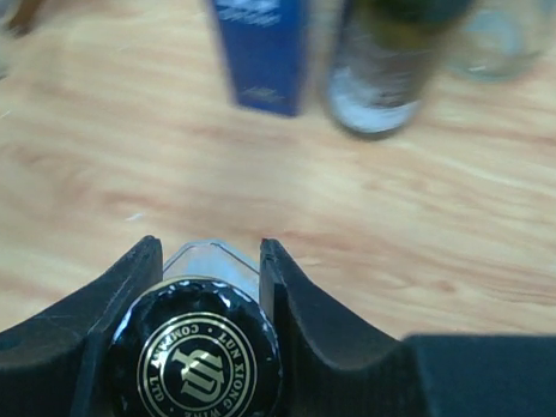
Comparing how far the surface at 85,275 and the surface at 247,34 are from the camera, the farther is the surface at 85,275.
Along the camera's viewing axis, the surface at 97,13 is 47.6 centimeters out.
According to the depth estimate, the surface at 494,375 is 3.4 centimeters from the camera.
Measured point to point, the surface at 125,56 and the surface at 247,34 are 19.4 centimeters apart.
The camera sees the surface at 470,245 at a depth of 42.3 centimeters.
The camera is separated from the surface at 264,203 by 43.4 centimeters.
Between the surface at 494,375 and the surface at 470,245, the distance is 41.3 centimeters.
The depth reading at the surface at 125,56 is 46.6 centimeters.
